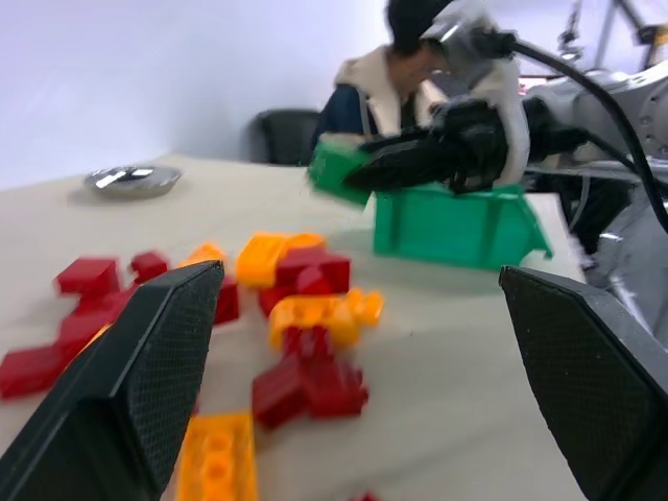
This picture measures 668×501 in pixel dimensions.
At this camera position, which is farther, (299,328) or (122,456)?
(299,328)

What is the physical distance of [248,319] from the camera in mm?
326

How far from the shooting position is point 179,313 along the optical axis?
7.4 cm

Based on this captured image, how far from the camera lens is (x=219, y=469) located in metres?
0.183

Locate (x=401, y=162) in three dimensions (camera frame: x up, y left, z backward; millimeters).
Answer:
(61, -46, -284)

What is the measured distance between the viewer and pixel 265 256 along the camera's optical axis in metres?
0.359

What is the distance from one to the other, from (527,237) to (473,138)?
0.156 m

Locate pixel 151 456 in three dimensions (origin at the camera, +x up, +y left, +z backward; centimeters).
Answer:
(-3.2, 2.9, -6.4)

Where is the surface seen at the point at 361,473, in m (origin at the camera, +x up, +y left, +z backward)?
(-0.110, -0.014, -0.203)

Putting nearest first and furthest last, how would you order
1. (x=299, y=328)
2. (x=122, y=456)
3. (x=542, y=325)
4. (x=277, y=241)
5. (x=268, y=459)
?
(x=122, y=456) < (x=542, y=325) < (x=268, y=459) < (x=299, y=328) < (x=277, y=241)

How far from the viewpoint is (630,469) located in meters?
0.061

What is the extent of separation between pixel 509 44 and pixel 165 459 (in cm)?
28.8

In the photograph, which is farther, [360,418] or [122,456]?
[360,418]

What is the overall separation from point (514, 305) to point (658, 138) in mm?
285

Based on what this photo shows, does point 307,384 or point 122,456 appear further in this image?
point 307,384

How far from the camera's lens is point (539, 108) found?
1.032 ft

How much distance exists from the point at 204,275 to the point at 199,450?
0.140 m

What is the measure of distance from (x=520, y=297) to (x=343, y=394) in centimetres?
15.7

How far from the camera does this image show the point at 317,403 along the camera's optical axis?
0.225 m

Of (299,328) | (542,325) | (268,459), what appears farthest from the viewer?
(299,328)

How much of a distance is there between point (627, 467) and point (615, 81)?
334 mm

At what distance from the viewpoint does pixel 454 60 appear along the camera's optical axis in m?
0.276

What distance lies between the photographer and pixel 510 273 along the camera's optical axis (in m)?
0.097
